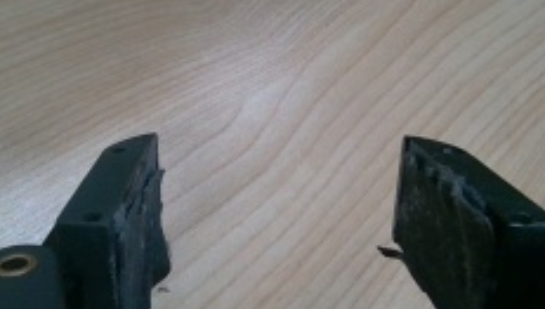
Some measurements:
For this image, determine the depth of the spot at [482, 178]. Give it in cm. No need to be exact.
8 centimeters from the camera.

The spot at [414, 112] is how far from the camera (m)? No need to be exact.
Somewhere near 0.21 meters.

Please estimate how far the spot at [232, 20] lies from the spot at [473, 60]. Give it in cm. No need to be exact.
About 11 centimeters.

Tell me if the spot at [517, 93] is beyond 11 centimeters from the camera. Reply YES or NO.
YES

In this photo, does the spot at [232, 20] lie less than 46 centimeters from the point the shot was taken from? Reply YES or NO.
YES

